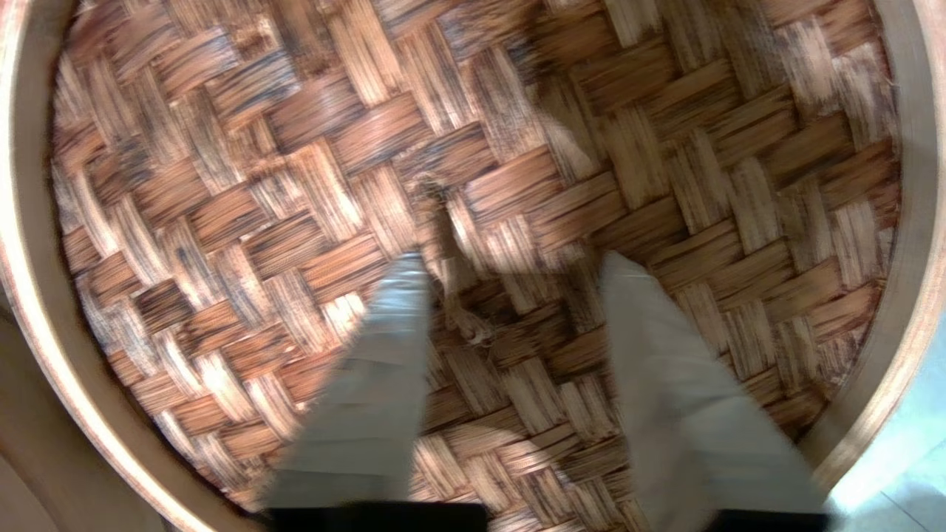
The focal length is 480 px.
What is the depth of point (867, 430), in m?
0.133
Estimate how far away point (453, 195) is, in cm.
12.8
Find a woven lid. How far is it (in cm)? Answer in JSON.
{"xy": [661, 130], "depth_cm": 12.1}
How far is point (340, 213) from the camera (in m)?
0.131
